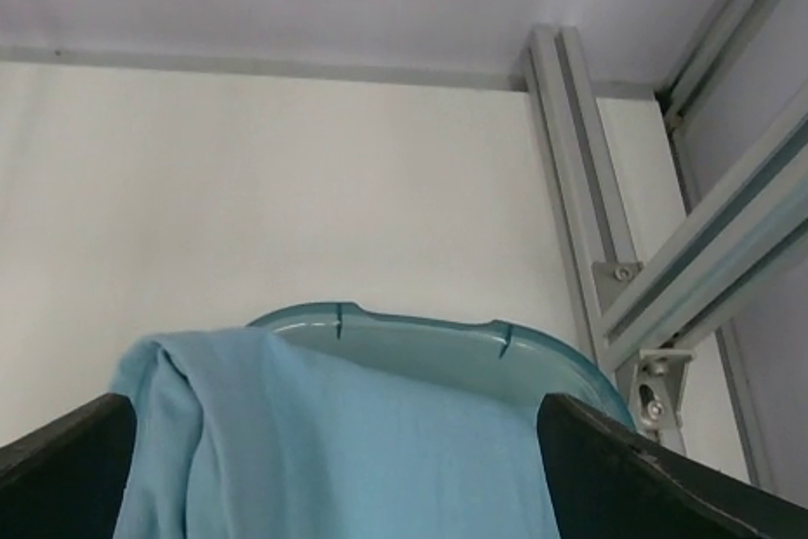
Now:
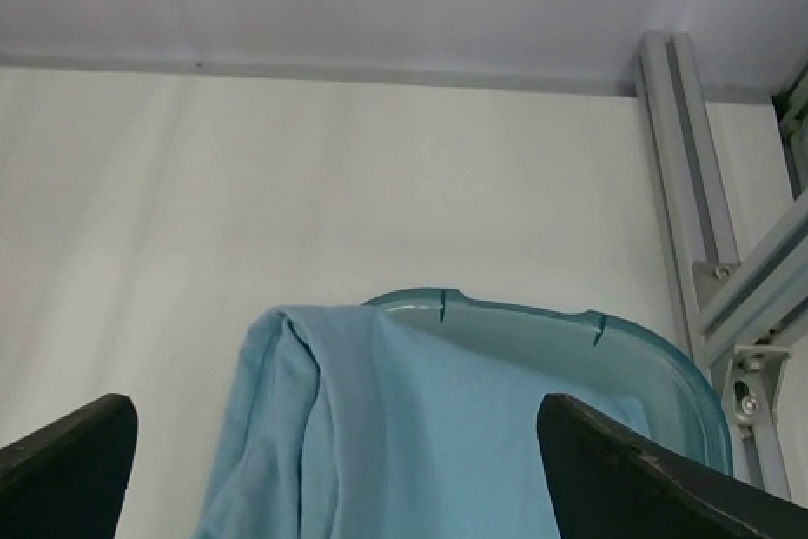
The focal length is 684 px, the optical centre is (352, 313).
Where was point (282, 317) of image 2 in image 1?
[157, 347]
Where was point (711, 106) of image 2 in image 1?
[601, 103]
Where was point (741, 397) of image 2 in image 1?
[646, 401]
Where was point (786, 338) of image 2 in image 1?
[689, 340]
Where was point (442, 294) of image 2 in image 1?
[337, 309]
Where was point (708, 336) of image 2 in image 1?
[611, 340]
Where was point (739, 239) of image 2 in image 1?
[635, 237]
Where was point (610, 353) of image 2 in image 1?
[517, 364]
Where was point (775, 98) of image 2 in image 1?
[658, 94]
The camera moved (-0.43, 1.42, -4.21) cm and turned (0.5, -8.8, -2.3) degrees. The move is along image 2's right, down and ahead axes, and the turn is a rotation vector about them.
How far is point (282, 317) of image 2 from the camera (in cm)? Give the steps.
Same point in image 1: (157, 347)
Lens distortion: small
Without the rotation = (157, 347) rotated by (-0.5, 8.8, 2.3) degrees = (265, 346)
Parallax in y = 346 − 317 = 29 px
Pixels from centre = 346 − 313 = 33 px
Depth = (focal length × move down − pixels from centre × move ahead) ÷ parallax = (684 × 1.42 − 33 × (-4.21)) ÷ 29 = (971.28 − (-138.93)) ÷ 29 = 1110.21 ÷ 29 = 38.3 cm
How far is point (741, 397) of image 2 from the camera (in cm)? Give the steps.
Same point in image 1: (646, 401)
Lens distortion: small
Without the rotation = (646, 401) rotated by (-0.5, 8.8, 2.3) degrees = (776, 430)
Parallax in x = 776 − 741 = 35 px
Pixels from centre = 776 − 352 = 424 px
Depth = (focal length × move right − pixels from centre × move ahead) ÷ parallax = (684 × (-0.43) − 424 × (-4.21)) ÷ 35 = (-294.12 − (-1785.04)) ÷ 35 = 1490.92 ÷ 35 = 42.6 cm
